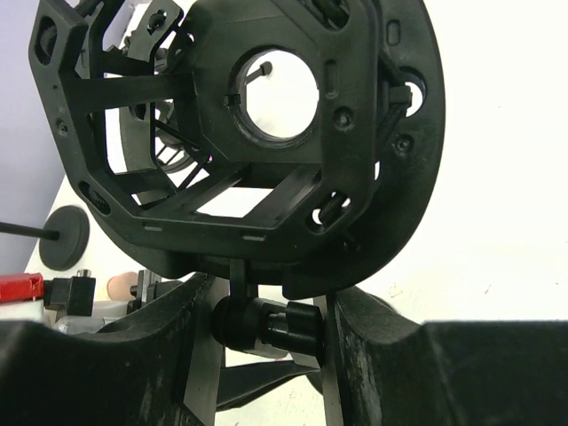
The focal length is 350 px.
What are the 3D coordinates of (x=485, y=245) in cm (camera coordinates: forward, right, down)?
(32.9, 19.0, 2.9)

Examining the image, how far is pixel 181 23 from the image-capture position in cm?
11.0

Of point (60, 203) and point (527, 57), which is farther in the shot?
point (60, 203)

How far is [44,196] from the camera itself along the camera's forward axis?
681mm

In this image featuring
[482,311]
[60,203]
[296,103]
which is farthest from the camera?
[60,203]

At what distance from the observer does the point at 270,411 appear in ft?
1.254

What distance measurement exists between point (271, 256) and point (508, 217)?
32.1 cm

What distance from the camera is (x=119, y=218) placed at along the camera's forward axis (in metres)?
0.097

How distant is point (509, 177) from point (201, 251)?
342 mm

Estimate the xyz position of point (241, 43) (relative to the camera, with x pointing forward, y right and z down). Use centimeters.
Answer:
(11.0, -1.4, -5.5)

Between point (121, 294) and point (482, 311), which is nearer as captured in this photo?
point (482, 311)

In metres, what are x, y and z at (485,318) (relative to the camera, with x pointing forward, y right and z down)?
(0.316, 0.182, 0.094)

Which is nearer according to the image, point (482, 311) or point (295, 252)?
point (295, 252)

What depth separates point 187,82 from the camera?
4.69 inches

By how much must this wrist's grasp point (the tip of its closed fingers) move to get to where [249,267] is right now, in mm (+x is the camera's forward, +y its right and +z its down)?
(-47, -5, -4)

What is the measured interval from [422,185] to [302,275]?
0.038 m

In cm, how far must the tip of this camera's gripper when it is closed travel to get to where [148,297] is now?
8.1

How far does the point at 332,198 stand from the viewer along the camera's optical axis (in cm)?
7.8

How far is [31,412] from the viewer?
1.45 inches

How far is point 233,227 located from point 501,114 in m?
0.365

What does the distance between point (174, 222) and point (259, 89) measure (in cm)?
44.1

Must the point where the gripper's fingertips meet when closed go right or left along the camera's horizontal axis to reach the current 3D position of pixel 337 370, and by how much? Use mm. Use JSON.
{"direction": "right", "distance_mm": 17}

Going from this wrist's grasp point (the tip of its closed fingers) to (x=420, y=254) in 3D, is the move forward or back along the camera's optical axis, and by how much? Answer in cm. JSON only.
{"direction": "forward", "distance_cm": 20.4}

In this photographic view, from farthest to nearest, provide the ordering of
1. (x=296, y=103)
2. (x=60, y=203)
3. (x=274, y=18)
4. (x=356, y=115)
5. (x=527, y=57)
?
(x=60, y=203)
(x=296, y=103)
(x=527, y=57)
(x=274, y=18)
(x=356, y=115)

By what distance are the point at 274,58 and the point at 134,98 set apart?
0.437m

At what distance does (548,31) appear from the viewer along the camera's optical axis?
34.9 centimetres

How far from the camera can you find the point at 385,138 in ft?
0.239
